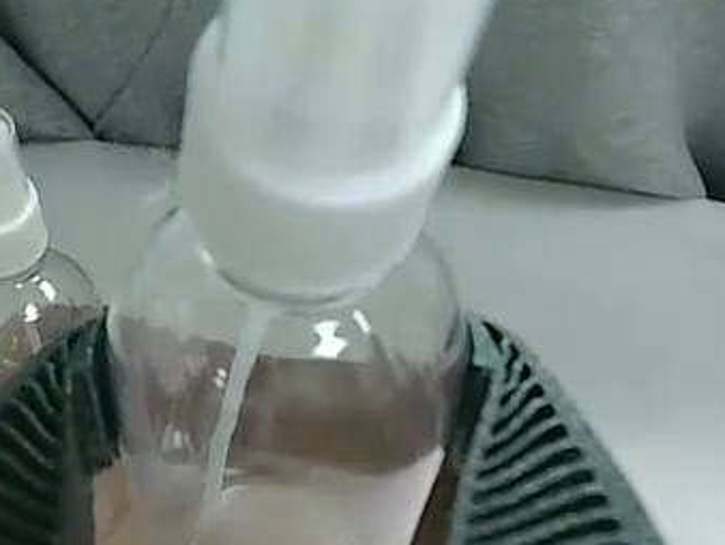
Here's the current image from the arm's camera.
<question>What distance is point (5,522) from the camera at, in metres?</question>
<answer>Maybe 0.096 m.</answer>
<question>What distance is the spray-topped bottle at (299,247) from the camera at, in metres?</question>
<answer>Maybe 0.098 m.</answer>
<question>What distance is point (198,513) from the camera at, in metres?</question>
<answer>Maybe 0.129 m.</answer>
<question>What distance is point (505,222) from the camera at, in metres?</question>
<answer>Maybe 0.470 m.</answer>
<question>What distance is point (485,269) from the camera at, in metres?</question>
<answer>Maybe 0.443 m.</answer>
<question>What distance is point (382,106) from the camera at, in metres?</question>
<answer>Maybe 0.084 m.</answer>
